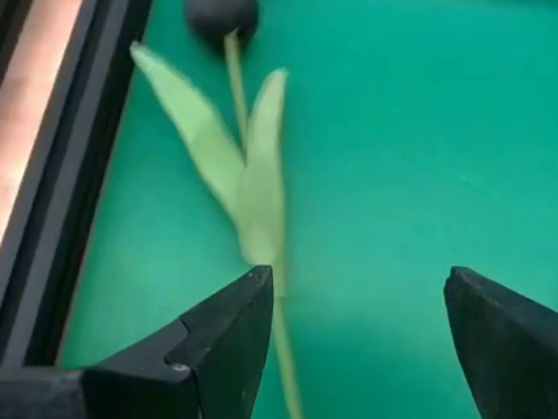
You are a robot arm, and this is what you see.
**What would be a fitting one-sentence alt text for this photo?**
A thin green stem with two pale leaves and a dark tip lies on a green surface in front of a robot gripper.

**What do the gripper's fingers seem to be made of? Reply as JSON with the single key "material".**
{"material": "plastic"}

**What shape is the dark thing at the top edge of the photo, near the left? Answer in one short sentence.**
It is rounded, like a ball.

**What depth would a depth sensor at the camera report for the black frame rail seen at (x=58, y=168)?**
175 mm

